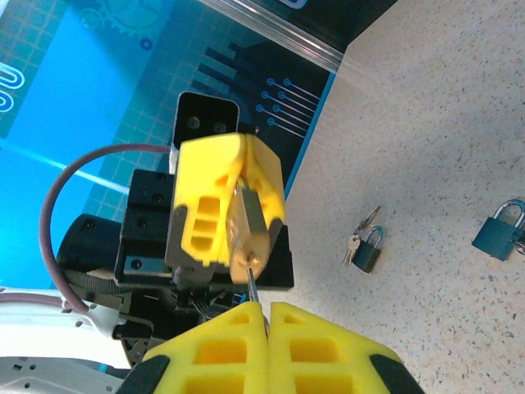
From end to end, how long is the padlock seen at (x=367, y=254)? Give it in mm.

Maybe 53 millimeters.

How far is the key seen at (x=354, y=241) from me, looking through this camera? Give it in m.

0.396 meters from the camera.

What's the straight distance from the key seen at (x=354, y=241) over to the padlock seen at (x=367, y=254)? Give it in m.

~0.048 meters

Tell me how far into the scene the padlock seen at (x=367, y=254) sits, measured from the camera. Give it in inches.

Somewhere near 13.7 inches.

